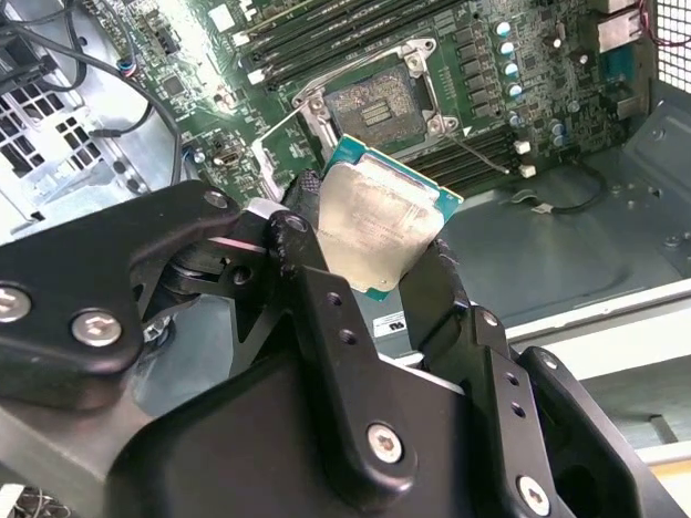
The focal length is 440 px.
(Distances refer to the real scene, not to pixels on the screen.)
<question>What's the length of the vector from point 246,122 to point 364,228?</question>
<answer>Approximately 210 mm</answer>
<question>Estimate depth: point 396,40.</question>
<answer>Approximately 279 mm</answer>
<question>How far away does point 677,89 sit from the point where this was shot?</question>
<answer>Approximately 245 mm</answer>
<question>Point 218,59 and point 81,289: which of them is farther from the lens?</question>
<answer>Point 218,59</answer>
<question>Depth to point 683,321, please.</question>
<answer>Approximately 218 mm</answer>
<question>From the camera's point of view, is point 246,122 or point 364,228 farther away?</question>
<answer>Point 246,122</answer>
